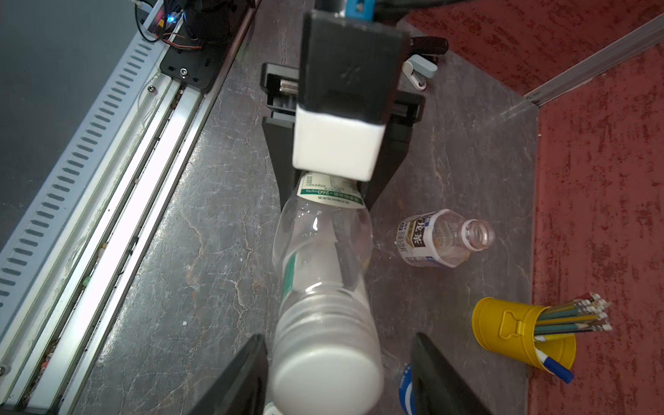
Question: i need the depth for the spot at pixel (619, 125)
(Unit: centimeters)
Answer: The camera is 50.4 cm from the spot at pixel (619, 125).

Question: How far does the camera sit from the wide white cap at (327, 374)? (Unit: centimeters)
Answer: It's roughly 8.1 cm from the lens.

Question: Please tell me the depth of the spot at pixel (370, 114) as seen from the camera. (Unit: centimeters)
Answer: 7.8 cm or so.

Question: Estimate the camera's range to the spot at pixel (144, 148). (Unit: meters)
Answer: Approximately 0.360 m.

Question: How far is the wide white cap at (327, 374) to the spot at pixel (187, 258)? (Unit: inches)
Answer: Roughly 13.3 in.

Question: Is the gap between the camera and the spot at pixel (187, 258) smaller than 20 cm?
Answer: No

